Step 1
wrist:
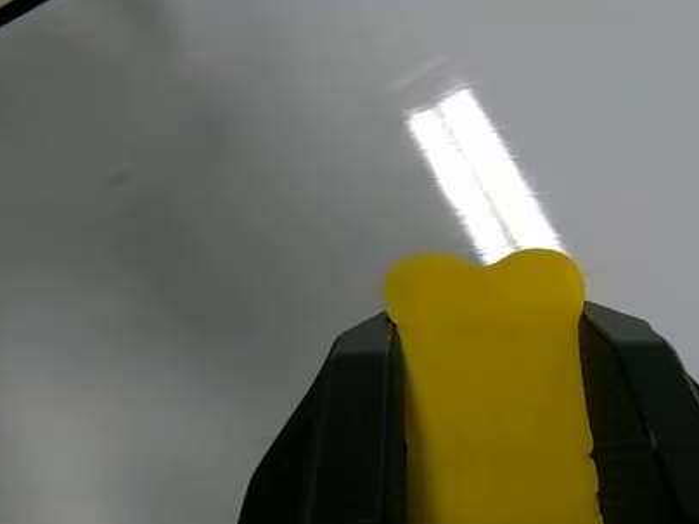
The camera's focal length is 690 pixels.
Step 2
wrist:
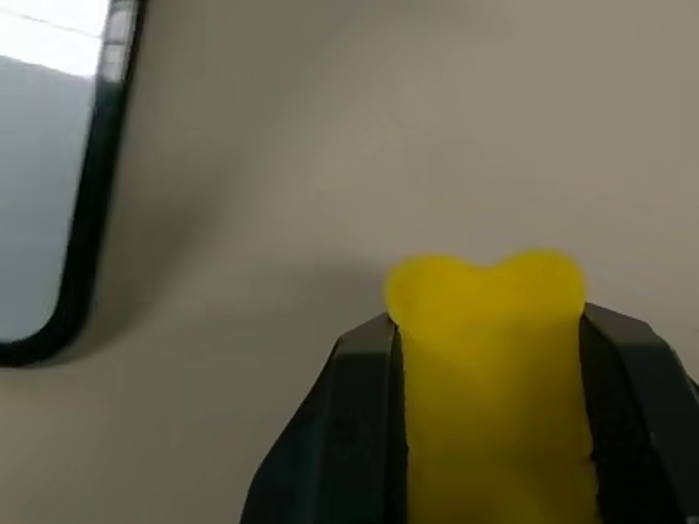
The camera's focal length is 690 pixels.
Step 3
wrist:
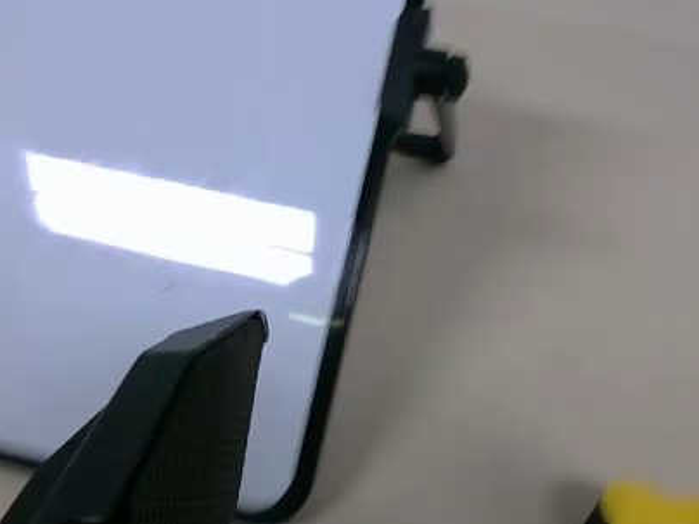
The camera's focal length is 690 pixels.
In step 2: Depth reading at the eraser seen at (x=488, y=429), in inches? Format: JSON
{"result_in": 3.2}
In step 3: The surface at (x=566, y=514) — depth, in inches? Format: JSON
{"result_in": 7.9}
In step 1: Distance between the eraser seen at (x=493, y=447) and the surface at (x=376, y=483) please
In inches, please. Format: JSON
{"result_in": 1.0}
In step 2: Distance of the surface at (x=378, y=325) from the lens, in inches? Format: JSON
{"result_in": 3.6}
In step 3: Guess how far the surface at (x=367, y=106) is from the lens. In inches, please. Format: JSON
{"result_in": 7.5}
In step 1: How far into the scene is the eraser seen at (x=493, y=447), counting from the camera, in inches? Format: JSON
{"result_in": 3.3}
